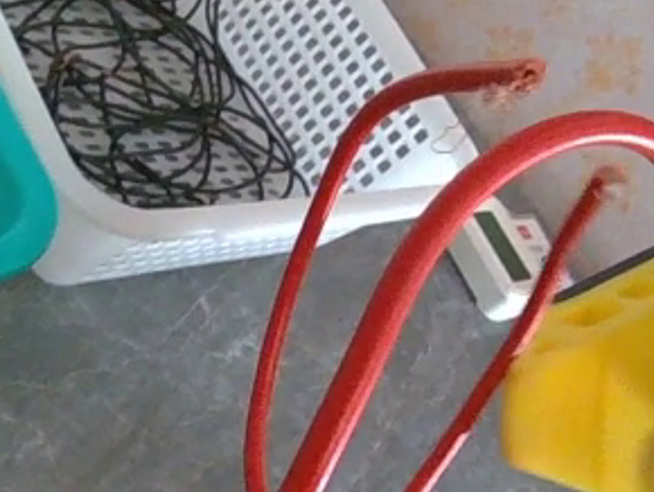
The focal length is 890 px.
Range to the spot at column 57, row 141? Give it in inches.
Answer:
It's roughly 13 in from the lens.
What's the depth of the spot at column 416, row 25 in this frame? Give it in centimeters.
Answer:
Approximately 85 cm.
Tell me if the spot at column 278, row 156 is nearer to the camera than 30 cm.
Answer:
no
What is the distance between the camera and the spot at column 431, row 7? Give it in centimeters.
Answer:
Looks like 84 cm.
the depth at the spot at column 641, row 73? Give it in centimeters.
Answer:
Estimated at 72 cm.
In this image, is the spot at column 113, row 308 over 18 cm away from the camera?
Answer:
yes
